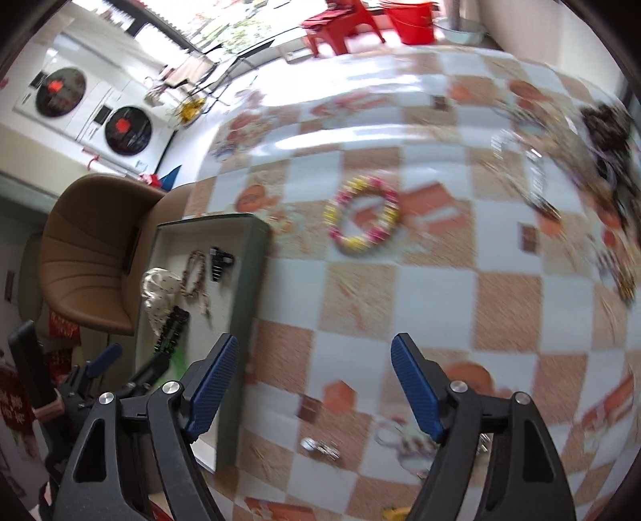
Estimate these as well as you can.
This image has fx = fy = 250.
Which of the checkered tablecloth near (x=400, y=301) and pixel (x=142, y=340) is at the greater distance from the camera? pixel (x=142, y=340)
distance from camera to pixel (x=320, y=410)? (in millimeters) 197
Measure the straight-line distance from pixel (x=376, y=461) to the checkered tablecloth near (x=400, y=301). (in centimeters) 14.4
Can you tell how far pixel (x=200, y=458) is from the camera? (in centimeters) 20.8
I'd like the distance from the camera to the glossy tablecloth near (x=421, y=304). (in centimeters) 18.3
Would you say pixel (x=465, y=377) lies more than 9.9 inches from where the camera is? No.
